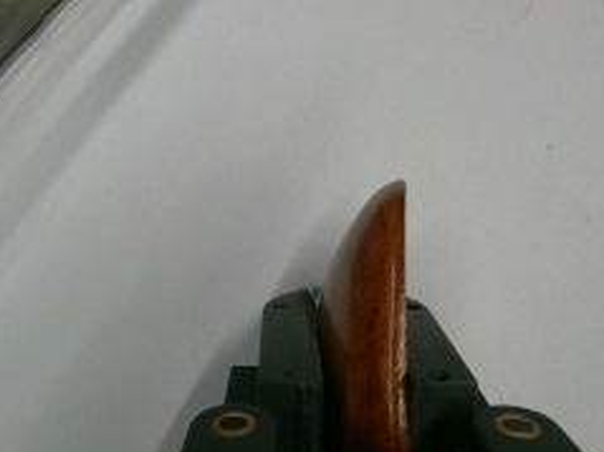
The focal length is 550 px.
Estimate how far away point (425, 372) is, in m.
0.08
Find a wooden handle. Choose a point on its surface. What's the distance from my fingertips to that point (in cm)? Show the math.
Where the fingertips would meet: at (340, 339), depth ≈ 11.4 cm
Wooden handle: at (362, 309), depth ≈ 8.0 cm
Ahead = object depth − fingertip depth = 8.0 − 11.4 = -3.4 cm
Right of the fingertips ≈ 0.1 cm
Down from the fingertips ≈ -0.7 cm
Total distance = √(ahead² + right² + down²) = √((-3.4)² + 0.1² + (-0.7)²) = 3.5 cm
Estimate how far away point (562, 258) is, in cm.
12.9
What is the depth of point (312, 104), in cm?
14.4
